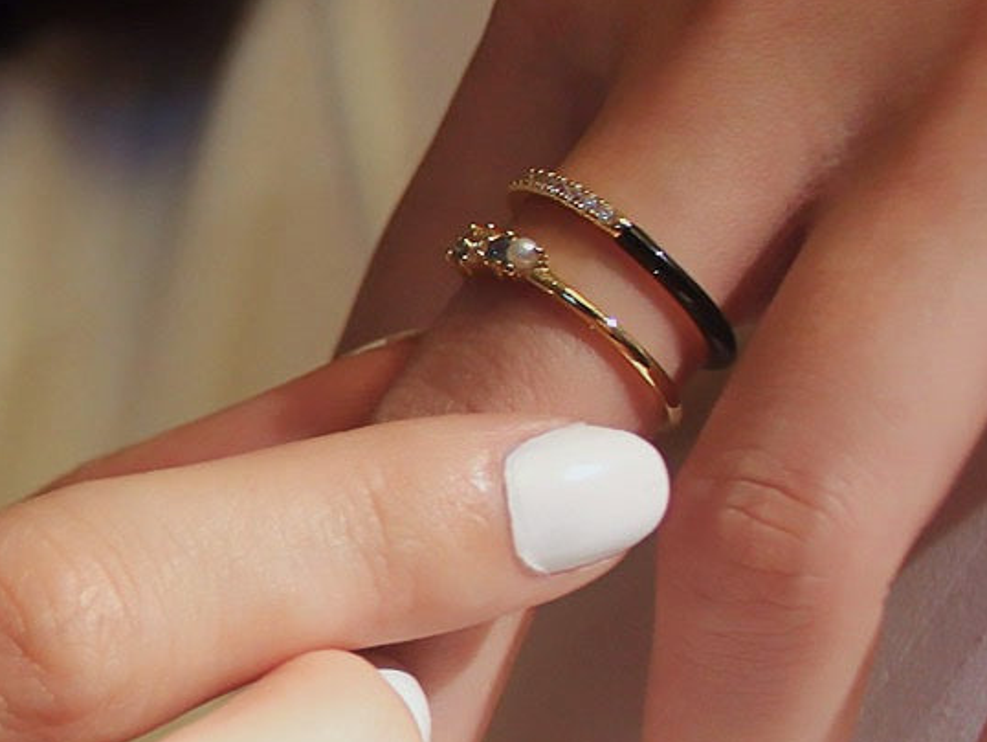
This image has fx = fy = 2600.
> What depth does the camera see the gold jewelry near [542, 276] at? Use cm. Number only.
17.1
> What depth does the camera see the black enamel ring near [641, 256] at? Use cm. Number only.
17.0
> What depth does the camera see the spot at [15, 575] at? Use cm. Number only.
15.4
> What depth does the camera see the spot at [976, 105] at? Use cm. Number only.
16.4
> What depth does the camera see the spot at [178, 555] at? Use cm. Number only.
15.4
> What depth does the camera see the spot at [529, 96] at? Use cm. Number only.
19.9
